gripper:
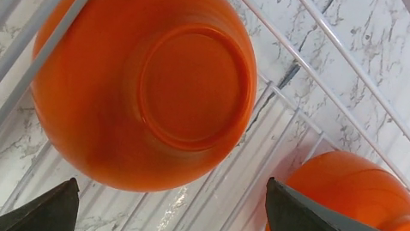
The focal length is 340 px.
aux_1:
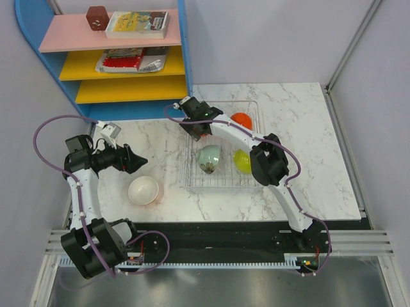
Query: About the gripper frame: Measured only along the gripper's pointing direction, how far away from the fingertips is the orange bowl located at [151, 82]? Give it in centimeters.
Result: 1.4
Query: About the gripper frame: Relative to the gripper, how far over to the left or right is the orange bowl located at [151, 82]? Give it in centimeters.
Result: 0.6 left
